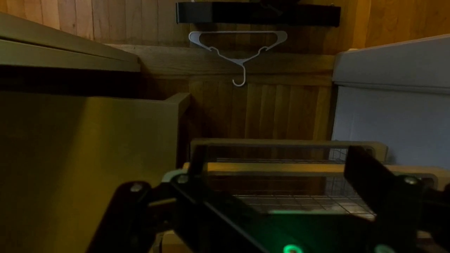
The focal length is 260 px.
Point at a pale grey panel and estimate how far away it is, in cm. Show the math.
Pixel: (390, 119)
Edges: (390, 160), (396, 91)
Span in the image = √((396 - 390)² + (160 - 91)²) = 69 px
True span ≈ 20.7 cm
Depth = focal length × true span / span in the image = 260 × 20.7 / 69 = 78.0 cm
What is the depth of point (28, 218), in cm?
73.3
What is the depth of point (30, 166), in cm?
70.6
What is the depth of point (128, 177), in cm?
72.9
